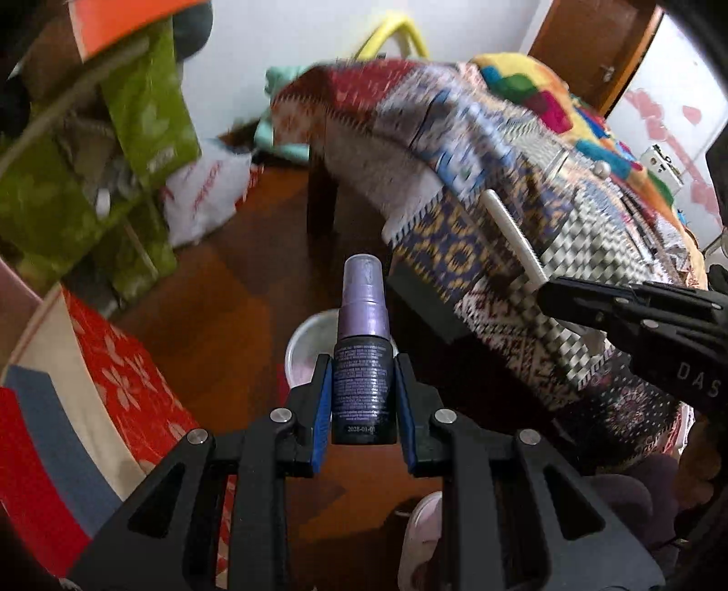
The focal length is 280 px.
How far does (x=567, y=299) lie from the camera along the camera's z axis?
0.341 feet

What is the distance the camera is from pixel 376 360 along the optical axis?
0.342 ft

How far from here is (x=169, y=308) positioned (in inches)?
23.45

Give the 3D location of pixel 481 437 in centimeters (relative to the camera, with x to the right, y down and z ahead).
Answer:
(3.3, 4.1, 6.7)

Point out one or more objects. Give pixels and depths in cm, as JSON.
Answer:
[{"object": "small purple spray bottle", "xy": [363, 364], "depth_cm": 10.2}, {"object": "bed", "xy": [523, 191], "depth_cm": 30.7}, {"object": "white plastic bag", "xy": [205, 191], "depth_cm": 62.0}, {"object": "floor", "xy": [219, 318], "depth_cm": 61.4}]

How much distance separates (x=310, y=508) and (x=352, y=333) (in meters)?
0.582

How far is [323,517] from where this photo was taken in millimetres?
458

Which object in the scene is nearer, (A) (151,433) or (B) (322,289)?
(A) (151,433)

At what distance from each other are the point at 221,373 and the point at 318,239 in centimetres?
43.6

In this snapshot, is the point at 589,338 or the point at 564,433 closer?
the point at 589,338

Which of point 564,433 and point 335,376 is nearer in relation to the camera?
point 335,376

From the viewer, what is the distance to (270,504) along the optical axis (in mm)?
45

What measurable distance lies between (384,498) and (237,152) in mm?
1148

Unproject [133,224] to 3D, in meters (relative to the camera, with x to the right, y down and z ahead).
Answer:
(-0.512, -0.152, 0.449)

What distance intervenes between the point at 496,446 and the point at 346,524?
61.4cm

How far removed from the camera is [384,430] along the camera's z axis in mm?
93

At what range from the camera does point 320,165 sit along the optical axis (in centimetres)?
51.3

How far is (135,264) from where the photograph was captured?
0.507 metres
